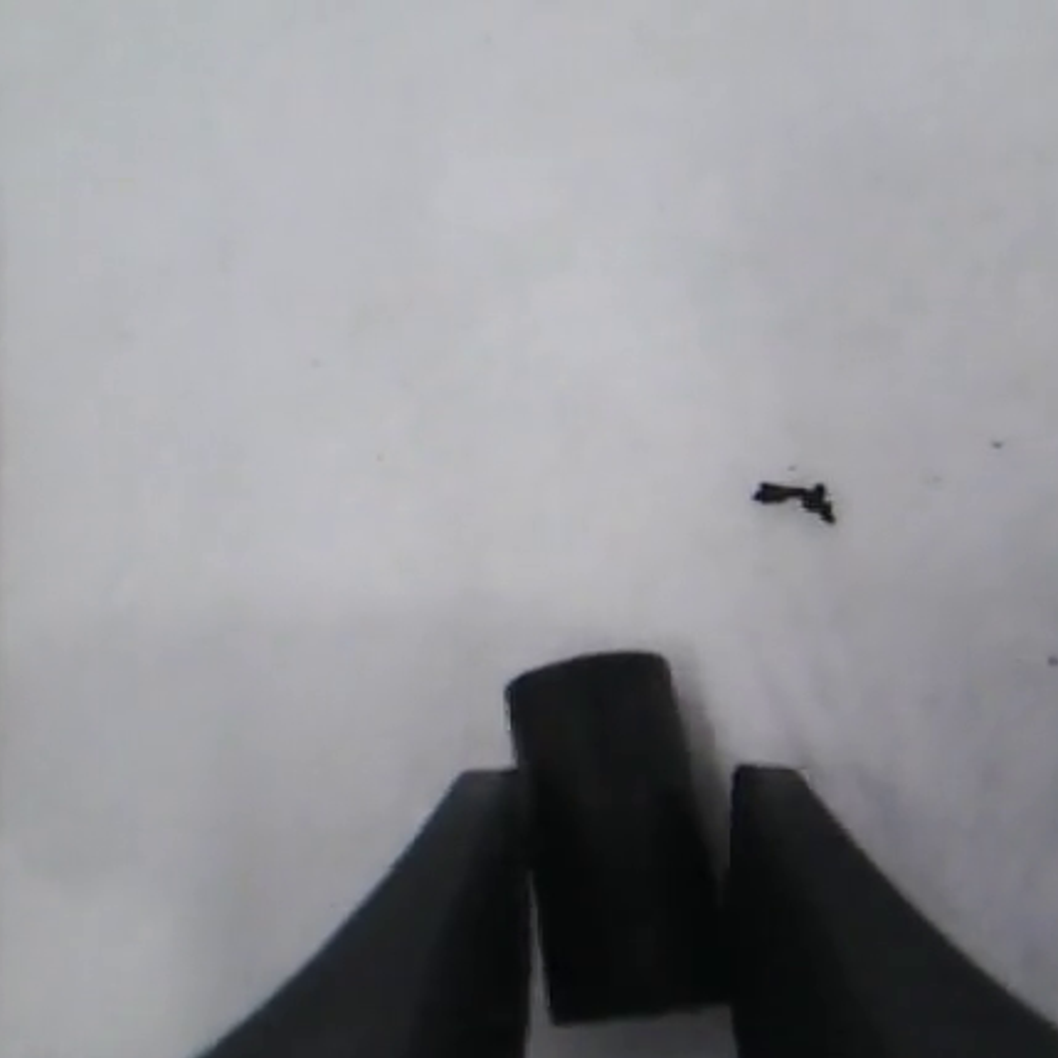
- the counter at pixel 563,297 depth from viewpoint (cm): 14.9
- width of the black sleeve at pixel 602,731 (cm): 1.6
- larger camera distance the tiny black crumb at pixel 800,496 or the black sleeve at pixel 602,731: tiny black crumb
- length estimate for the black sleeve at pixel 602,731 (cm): 3.1
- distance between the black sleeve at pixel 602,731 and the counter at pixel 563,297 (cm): 6.2
